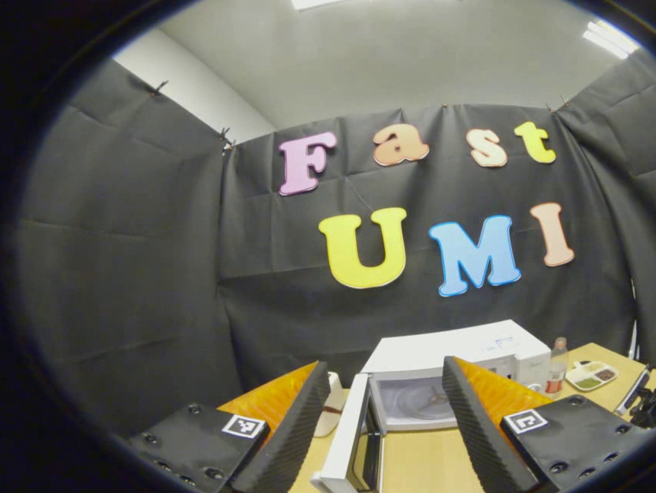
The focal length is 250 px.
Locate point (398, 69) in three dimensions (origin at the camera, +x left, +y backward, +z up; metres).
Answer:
(-0.530, -1.670, 1.914)

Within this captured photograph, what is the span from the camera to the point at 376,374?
458mm

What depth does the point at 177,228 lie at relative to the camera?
848mm

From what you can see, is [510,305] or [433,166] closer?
[510,305]

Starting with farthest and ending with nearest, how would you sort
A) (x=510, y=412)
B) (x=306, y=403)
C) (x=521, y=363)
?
(x=521, y=363) → (x=306, y=403) → (x=510, y=412)

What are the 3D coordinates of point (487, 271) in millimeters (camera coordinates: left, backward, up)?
(-584, -763, -104)

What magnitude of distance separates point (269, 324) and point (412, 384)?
59.8cm

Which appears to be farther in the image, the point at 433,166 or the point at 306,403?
the point at 433,166

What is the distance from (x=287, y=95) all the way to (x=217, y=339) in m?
2.564

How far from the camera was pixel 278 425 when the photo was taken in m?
0.073

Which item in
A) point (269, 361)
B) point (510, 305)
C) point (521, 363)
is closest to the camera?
point (521, 363)

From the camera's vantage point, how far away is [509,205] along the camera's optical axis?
787 mm

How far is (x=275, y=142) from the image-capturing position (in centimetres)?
117.8

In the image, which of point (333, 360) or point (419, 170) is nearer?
point (333, 360)

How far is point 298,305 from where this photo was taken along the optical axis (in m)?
0.901

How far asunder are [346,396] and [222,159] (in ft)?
4.514

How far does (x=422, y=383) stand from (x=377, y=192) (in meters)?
0.804

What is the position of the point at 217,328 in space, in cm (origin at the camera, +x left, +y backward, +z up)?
(46.1, -86.8, -36.0)

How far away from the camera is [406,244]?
875 millimetres

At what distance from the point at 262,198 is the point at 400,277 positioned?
712 millimetres

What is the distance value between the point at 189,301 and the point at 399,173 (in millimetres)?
1025

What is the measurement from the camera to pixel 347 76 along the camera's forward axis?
1.855 meters

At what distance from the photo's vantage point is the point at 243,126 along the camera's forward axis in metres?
2.063
